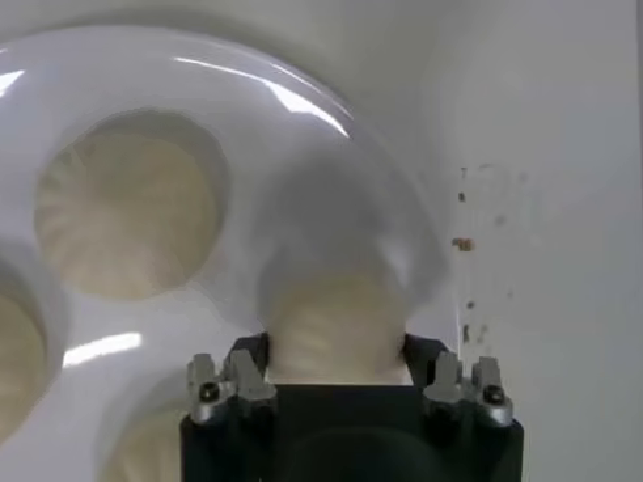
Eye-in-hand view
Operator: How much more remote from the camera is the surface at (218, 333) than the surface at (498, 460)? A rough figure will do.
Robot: Around 10 cm
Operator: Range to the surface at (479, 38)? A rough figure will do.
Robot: Around 29 cm
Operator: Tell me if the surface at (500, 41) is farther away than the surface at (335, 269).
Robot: Yes
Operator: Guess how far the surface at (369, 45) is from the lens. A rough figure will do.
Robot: Around 26 cm
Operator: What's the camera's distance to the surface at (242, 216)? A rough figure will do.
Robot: Around 23 cm
